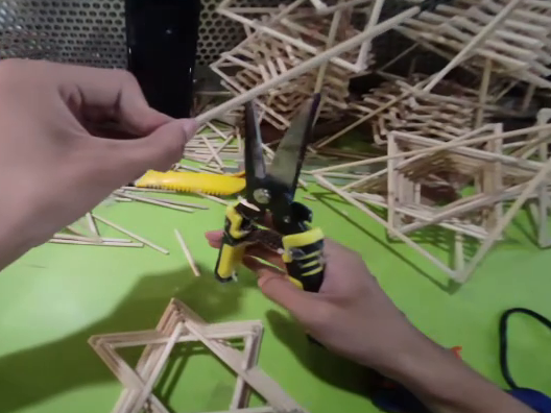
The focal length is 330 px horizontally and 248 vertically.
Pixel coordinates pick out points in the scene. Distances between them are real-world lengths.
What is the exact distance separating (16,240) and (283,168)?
133 mm

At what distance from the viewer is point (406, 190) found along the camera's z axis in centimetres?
40.2

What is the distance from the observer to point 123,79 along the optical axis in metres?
0.13

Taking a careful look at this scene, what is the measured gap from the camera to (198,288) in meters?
0.28

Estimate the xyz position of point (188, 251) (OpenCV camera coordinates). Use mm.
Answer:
(-79, 56, 299)

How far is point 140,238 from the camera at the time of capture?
0.29 m

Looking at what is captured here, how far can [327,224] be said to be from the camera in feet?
1.22

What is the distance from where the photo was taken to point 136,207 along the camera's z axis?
32.0 cm

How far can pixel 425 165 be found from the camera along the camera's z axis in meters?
0.41

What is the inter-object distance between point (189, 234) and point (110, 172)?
0.675ft

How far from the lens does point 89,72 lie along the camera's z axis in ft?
0.38

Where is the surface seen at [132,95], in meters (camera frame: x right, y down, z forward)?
(-0.057, -0.061, 0.129)

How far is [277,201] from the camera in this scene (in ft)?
0.63

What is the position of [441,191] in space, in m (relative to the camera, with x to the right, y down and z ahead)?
(0.167, -0.018, 0.455)
